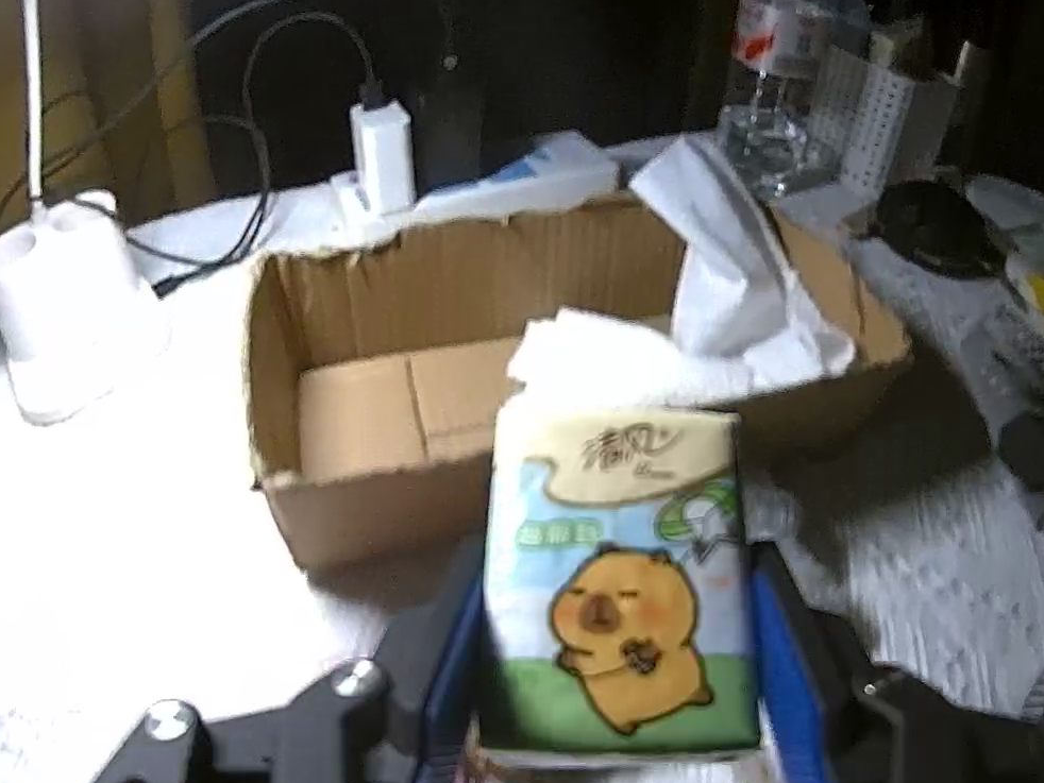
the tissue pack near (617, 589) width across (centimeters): 4.3
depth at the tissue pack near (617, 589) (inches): 4.0
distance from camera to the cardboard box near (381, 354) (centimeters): 30.5
